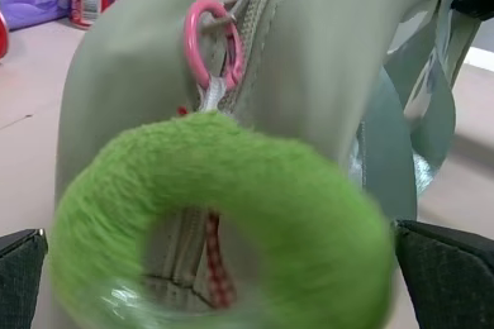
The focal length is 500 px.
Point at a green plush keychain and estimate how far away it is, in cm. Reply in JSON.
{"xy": [316, 313], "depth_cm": 8.6}
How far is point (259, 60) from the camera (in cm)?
12.6
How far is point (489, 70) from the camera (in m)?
0.613
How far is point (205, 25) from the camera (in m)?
0.126
